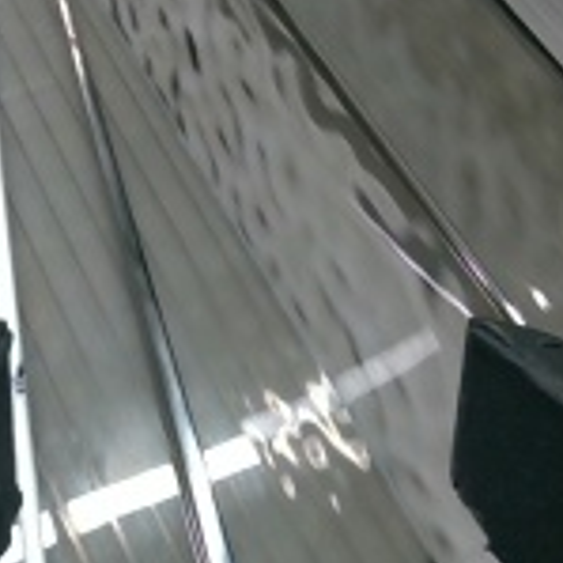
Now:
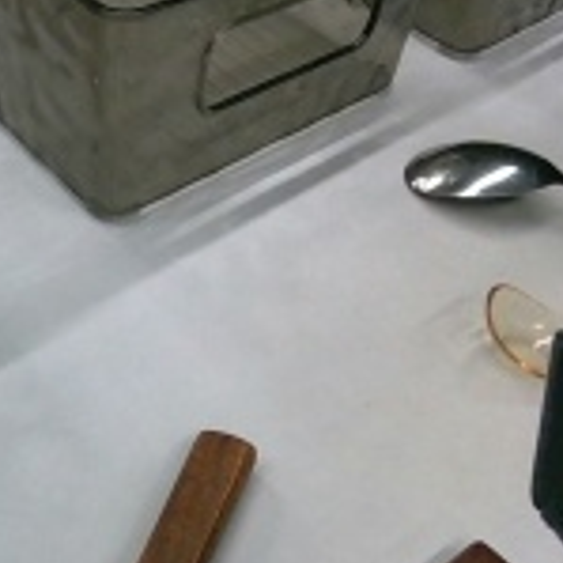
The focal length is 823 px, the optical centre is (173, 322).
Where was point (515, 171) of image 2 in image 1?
out of view
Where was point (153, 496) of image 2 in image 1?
out of view
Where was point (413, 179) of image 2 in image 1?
out of view
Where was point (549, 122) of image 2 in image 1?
out of view
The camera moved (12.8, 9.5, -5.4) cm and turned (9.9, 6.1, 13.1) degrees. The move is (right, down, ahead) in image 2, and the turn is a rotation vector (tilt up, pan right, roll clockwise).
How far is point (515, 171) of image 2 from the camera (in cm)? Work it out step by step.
In image 1: out of view, so can't triangulate
Depth ≈ 29.2 cm
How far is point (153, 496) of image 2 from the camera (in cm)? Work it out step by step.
In image 1: out of view, so can't triangulate
Depth ≈ 21.1 cm
